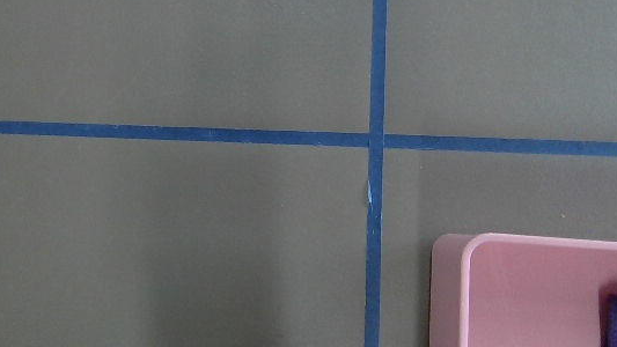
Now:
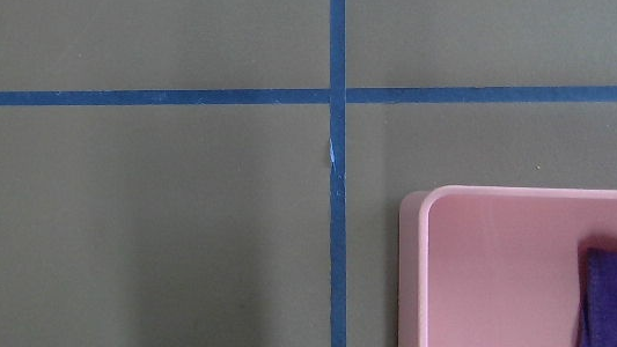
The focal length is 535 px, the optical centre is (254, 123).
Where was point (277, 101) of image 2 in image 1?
[319, 143]
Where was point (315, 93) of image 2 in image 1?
[355, 137]
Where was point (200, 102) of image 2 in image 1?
[248, 141]
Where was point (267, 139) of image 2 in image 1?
[309, 178]
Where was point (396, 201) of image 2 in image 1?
[429, 242]
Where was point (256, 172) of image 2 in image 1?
[297, 209]
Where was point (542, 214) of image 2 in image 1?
[566, 260]
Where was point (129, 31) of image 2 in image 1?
[183, 72]
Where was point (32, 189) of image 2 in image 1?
[86, 215]
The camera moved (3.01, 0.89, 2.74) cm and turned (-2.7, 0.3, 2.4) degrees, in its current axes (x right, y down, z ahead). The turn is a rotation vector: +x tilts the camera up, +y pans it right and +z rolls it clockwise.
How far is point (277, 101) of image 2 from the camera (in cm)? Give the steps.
Match in image 1: (319, 143)
Lens distortion: small
With the camera's turn undone = (319, 143) rotated by (2.7, -0.3, -2.4) degrees = (316, 115)
Shift in x = 316 - 277 = 39 px
Pixels from centre = 316 - 254 = 62 px
Depth = (focal length * move right - pixels from centre * move ahead) / shift = (535 * 3.01 - 62 * 2.74) / 39 = (1610.35 - 169.88) / 39 = 1440.47 / 39 = 36.9 cm
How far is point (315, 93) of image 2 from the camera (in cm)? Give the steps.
Match in image 1: (355, 137)
Lens distortion: small
With the camera's turn undone = (355, 137) rotated by (2.7, -0.3, -2.4) degrees = (352, 108)
Shift in x = 352 - 315 = 37 px
Pixels from centre = 352 - 254 = 98 px
Depth = (focal length * move right - pixels from centre * move ahead) / shift = (535 * 3.01 - 98 * 2.74) / 37 = (1610.35 - 268.52) / 37 = 1341.83 / 37 = 36.3 cm
